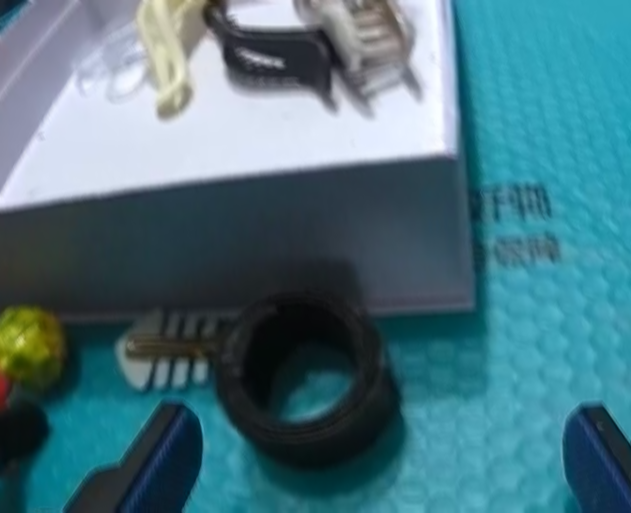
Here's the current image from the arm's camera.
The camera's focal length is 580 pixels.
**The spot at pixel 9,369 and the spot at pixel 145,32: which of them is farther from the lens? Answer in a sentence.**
The spot at pixel 145,32 is further away.

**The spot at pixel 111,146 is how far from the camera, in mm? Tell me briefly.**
Depth: 253 millimetres.

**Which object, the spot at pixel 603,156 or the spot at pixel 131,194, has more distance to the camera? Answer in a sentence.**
The spot at pixel 603,156 lies farther out.

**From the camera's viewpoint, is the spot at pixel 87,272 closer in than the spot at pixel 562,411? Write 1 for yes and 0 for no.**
0

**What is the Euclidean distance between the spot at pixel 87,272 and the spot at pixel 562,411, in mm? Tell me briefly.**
Best guess: 142 millimetres.

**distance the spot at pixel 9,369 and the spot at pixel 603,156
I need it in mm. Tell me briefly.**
Around 211 millimetres.

